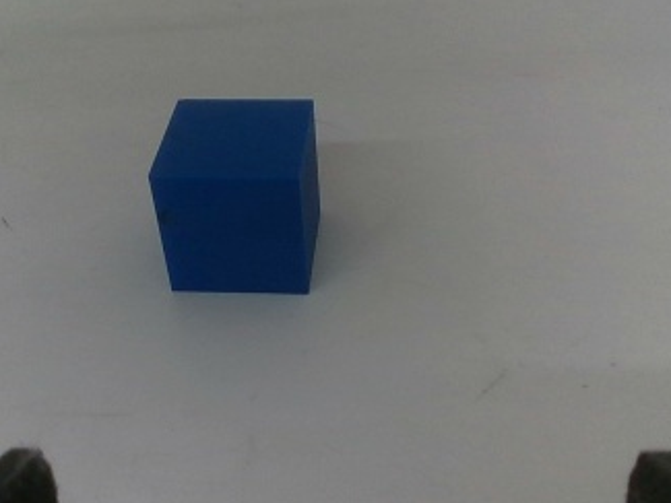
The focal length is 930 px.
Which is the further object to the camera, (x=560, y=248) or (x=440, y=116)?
(x=440, y=116)

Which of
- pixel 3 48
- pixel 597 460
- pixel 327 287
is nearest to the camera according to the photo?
pixel 597 460

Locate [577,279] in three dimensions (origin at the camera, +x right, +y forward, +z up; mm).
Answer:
(85, 335, -10)

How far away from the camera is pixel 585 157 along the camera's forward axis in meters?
0.398

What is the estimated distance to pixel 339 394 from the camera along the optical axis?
0.966 feet

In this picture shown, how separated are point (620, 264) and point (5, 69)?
0.325m

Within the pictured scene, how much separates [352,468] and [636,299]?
4.77 inches

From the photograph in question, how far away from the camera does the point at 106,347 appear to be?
31.5 centimetres

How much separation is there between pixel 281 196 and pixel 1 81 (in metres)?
0.235

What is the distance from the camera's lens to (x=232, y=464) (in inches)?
10.76

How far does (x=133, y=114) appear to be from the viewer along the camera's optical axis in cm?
44.2

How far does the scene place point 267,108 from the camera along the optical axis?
0.338m

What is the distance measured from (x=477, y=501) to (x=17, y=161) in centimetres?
26.0

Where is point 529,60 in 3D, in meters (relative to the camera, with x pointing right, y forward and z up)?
(0.095, 0.468, 0.094)

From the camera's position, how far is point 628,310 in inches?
12.65

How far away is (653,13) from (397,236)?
234 mm

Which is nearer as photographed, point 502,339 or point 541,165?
point 502,339

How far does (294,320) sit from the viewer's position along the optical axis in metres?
0.323

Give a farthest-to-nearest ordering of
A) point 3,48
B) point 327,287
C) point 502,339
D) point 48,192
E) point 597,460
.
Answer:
1. point 3,48
2. point 48,192
3. point 327,287
4. point 502,339
5. point 597,460

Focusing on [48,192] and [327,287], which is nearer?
[327,287]

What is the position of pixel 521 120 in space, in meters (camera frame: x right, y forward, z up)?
(0.082, 0.423, 0.058)

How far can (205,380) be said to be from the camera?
0.301m

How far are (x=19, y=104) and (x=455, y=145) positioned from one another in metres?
0.214
